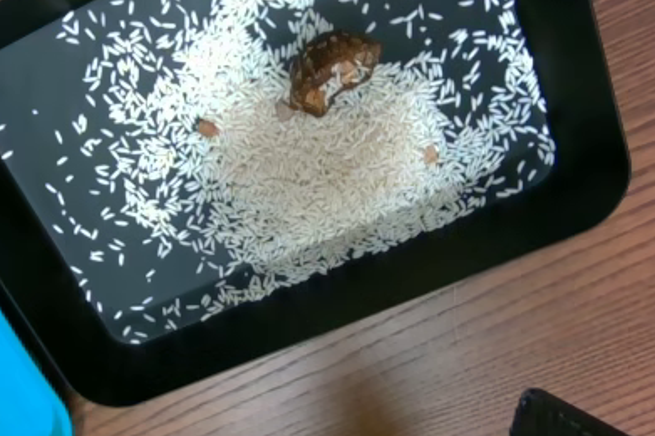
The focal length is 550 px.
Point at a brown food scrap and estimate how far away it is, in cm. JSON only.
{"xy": [337, 61], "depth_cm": 23.0}
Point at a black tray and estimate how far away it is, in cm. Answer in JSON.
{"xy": [121, 373], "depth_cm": 28.7}
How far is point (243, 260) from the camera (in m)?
0.283
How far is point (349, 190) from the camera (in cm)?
26.9
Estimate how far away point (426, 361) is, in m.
0.305
